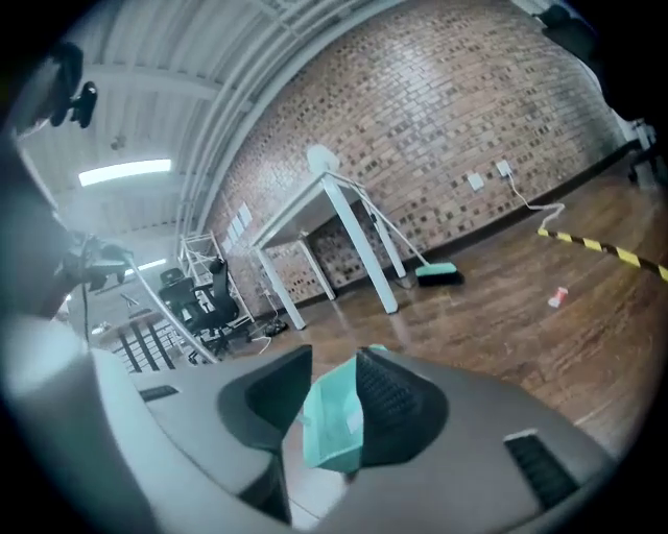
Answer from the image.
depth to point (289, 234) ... 113 centimetres
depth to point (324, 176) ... 66 centimetres
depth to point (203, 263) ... 233 centimetres
